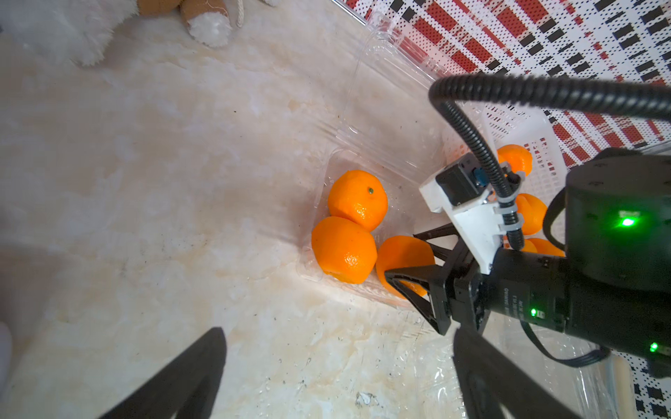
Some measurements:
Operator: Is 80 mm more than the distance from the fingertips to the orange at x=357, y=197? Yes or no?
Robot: no
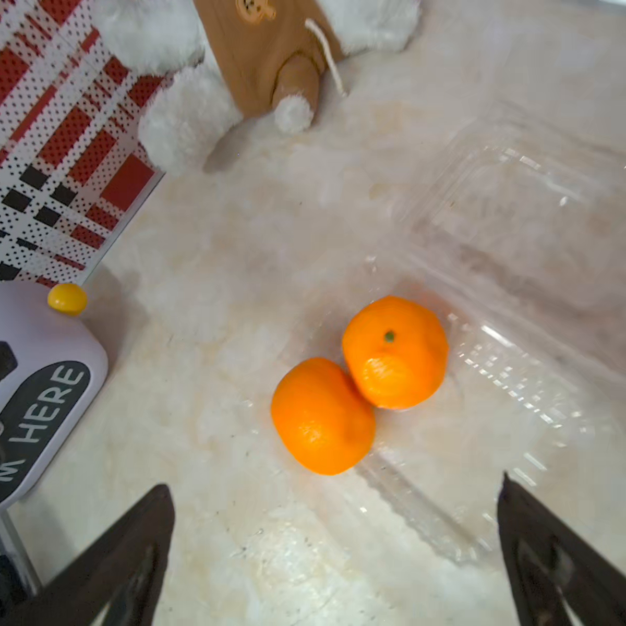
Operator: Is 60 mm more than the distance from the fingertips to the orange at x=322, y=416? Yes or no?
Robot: no
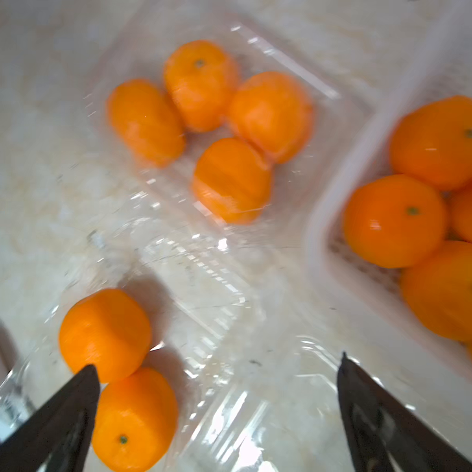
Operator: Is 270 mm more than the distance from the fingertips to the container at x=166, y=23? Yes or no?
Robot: no
